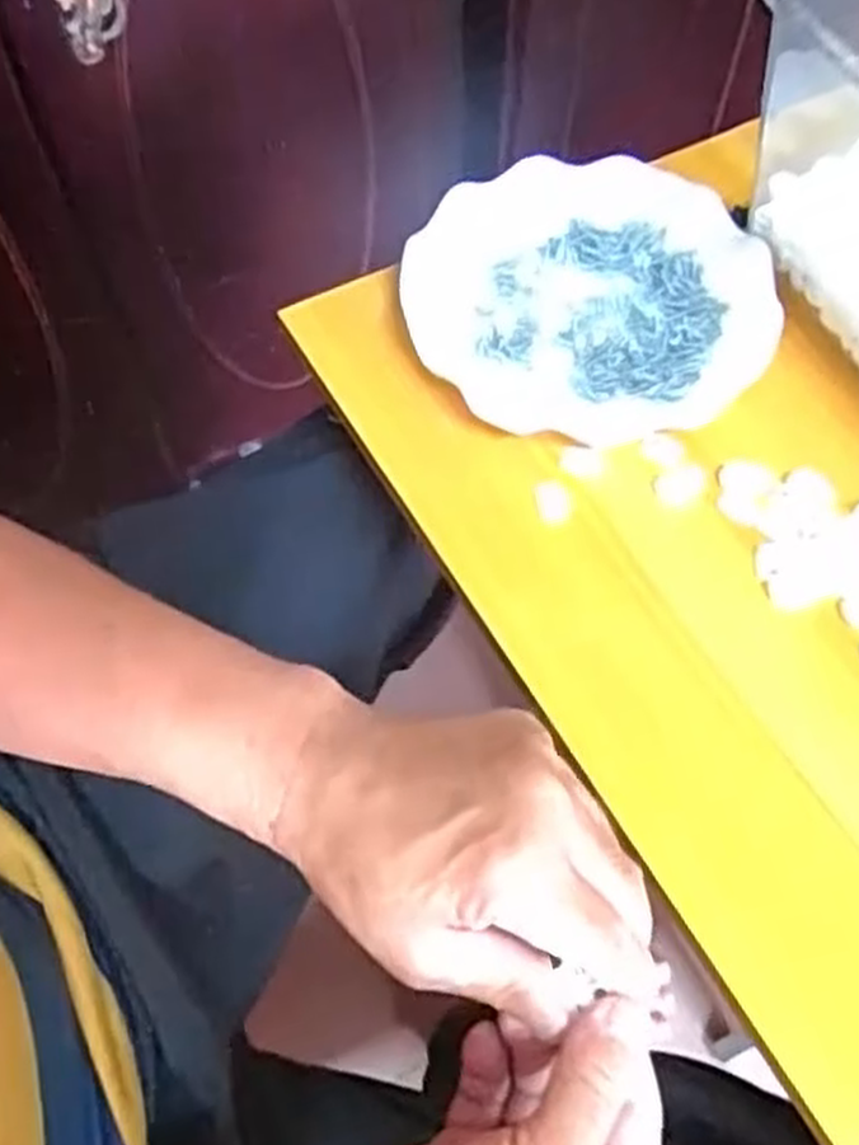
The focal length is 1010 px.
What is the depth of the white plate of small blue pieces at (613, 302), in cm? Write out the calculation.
Opposite edges: (398, 302), (780, 302)
Real size ≈ 19.5 cm
Size in pixels = 780 - 398 = 382 px
Depth = focal length × real size / size in pixels = 1010 × 19.5 / 382 = 51.6 cm
